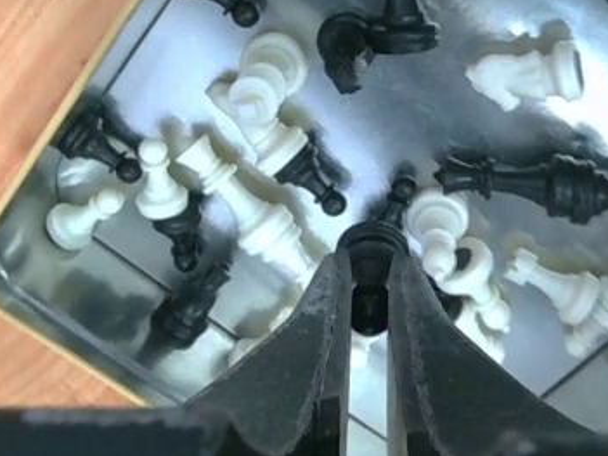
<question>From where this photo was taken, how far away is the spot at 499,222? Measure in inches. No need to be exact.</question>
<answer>9</answer>
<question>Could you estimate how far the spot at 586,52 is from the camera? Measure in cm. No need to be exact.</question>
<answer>21</answer>
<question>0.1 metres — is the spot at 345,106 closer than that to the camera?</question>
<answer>No</answer>
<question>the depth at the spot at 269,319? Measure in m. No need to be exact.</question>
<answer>0.27</answer>
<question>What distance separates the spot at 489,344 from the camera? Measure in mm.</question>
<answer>253</answer>
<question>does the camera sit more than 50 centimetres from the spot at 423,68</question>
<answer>No</answer>
